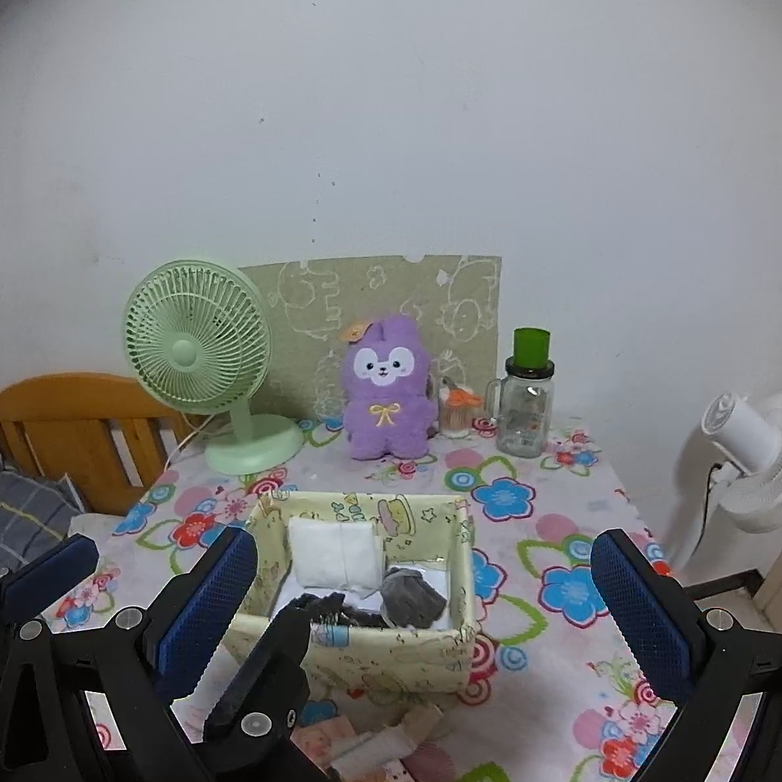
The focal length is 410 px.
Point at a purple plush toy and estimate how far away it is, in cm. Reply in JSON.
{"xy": [387, 415], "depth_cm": 58.5}
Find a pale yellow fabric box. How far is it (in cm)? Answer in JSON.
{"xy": [427, 528], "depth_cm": 37.7}
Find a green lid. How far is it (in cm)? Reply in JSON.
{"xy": [530, 341], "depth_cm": 53.7}
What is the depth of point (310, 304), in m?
0.649
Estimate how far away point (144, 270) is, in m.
0.603
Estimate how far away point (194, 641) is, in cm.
6.9
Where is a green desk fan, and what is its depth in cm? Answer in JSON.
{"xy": [197, 341], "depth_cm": 43.4}
